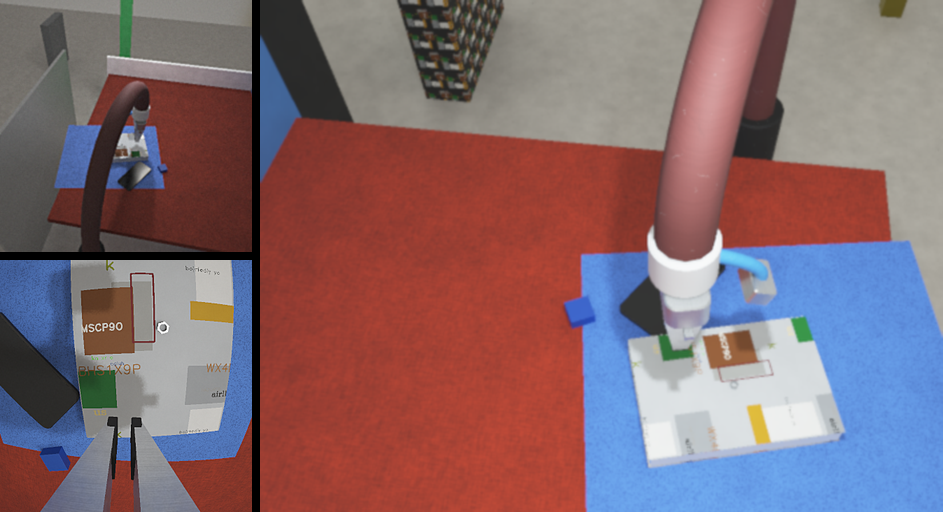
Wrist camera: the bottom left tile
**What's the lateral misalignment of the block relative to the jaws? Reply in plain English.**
3.8 inches to the left, more or less.

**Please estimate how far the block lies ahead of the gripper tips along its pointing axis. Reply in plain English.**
2.6 inches.

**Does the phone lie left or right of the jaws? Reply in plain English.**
Should be left.

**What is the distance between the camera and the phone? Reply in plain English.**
The phone sits about 7.5 inches away.

